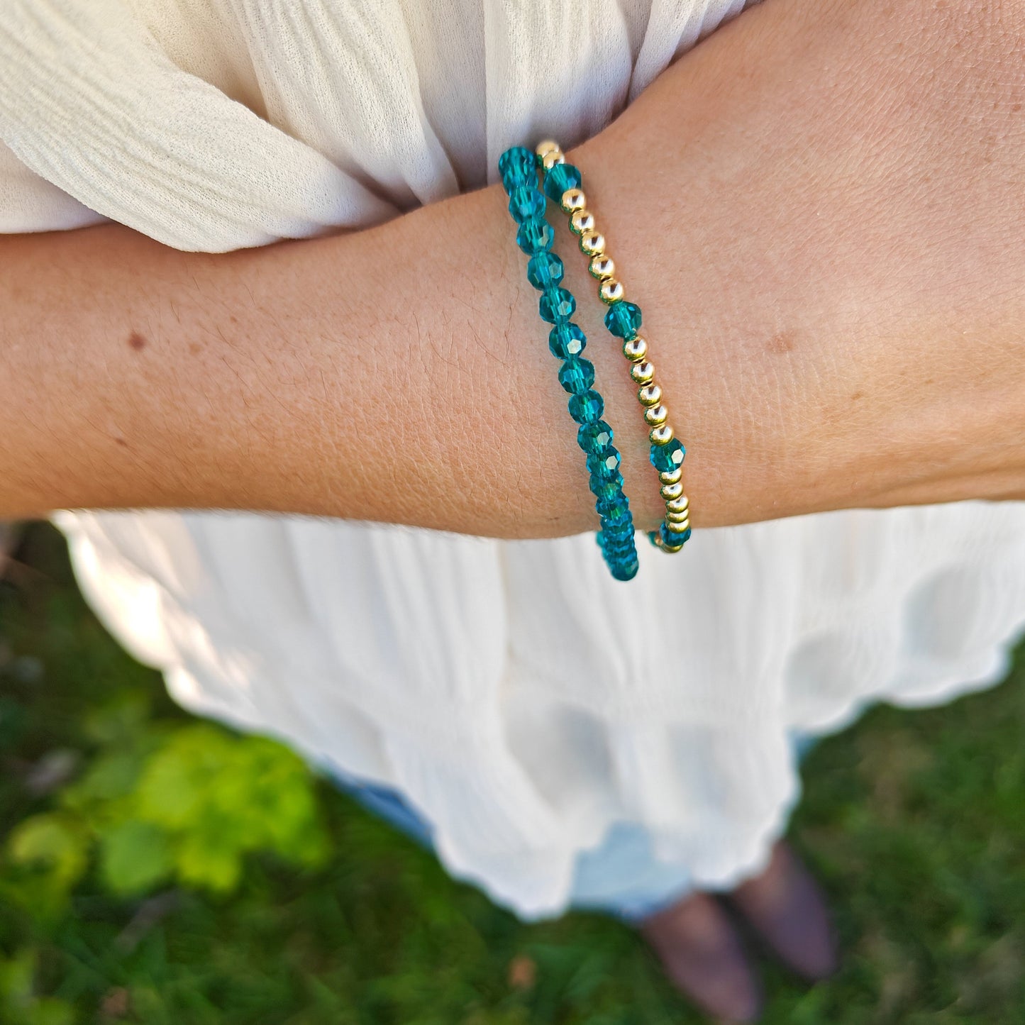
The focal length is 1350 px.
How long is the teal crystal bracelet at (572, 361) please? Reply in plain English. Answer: Somewhere around 2.4 inches.
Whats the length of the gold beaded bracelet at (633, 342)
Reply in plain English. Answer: Roughly 2.3 inches at its longest.
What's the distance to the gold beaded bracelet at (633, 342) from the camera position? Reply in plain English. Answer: I'd estimate 7.4 inches.
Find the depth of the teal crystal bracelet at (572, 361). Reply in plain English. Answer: Around 7.4 inches.
